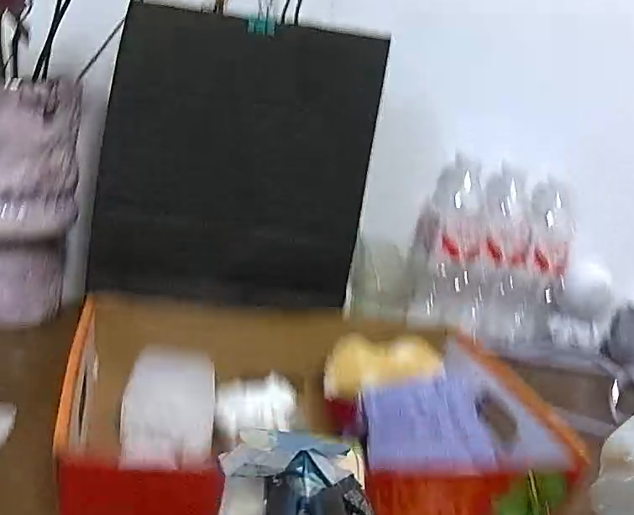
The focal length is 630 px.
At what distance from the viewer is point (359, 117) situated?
1.907 feet

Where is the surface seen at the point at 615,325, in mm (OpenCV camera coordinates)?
(435, 87, 837)

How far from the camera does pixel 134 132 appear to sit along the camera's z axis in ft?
1.820

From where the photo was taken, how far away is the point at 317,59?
0.570 metres

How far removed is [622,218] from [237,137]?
54.2 centimetres

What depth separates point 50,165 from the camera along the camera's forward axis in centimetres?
54.4

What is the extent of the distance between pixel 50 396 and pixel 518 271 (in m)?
0.538

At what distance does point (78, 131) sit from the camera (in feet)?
1.898

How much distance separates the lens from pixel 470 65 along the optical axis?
0.701 meters

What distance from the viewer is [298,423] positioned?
0.478 metres

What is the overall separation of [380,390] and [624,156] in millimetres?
539

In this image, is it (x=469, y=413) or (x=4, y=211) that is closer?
(x=469, y=413)

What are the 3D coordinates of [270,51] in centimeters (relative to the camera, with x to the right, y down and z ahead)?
(-4.2, -19.4, 56.6)

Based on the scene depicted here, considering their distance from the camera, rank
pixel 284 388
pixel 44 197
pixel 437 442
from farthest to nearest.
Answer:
pixel 44 197, pixel 284 388, pixel 437 442

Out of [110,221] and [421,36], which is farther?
[421,36]

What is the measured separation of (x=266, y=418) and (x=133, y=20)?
37.3 cm

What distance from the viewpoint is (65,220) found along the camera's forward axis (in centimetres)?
57.3

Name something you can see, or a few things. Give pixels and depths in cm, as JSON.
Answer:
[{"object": "purple cloth", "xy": [430, 426], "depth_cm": 44.7}, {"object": "white container", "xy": [167, 406], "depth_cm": 41.5}, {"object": "red cardboard box", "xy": [142, 502], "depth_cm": 29.8}, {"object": "black paper bag", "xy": [238, 163], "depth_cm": 58.1}]
